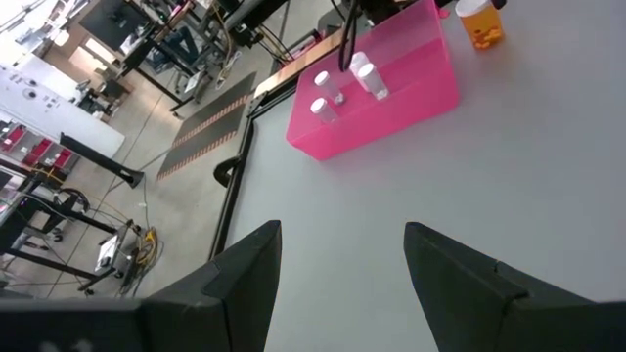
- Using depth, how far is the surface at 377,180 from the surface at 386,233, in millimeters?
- I'd say 80mm.
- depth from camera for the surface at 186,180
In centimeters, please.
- I'd say 307.2cm.
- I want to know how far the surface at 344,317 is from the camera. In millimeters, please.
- 346mm.
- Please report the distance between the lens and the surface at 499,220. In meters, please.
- Depth: 0.298m.
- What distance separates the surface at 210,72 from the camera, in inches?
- Looks like 177.0in.
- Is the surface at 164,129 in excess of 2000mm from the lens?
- Yes
